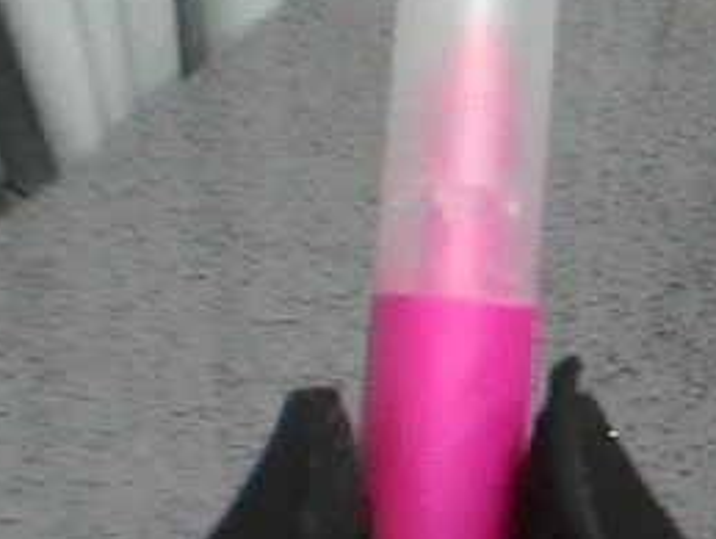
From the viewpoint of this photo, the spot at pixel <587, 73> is 0.54 metres away.
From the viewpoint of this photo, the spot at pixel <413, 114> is 0.12 metres away.
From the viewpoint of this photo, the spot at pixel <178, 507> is 0.38 metres away.
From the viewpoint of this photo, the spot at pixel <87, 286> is 0.45 metres away.
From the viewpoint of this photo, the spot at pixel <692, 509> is 0.37 metres away.
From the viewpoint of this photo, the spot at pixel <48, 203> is 0.49 metres away.
